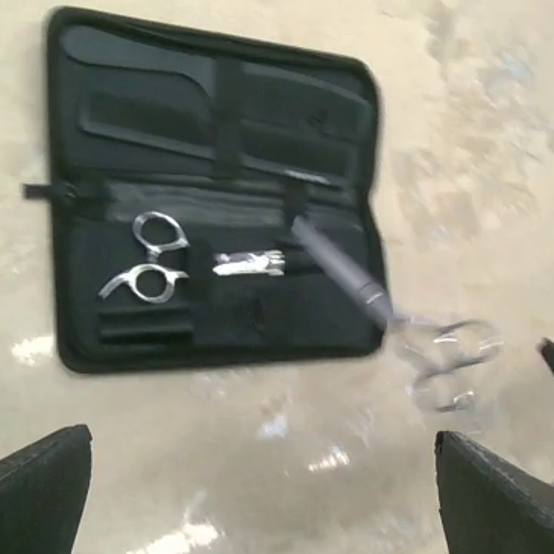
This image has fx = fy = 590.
The black case at [225, 134] appears at a camera distance of 38.1 cm.
The real-world width of the black case at [225, 134] is close to 23.0 cm.
The scissors at [424, 342] sits 44.7 cm from the camera.
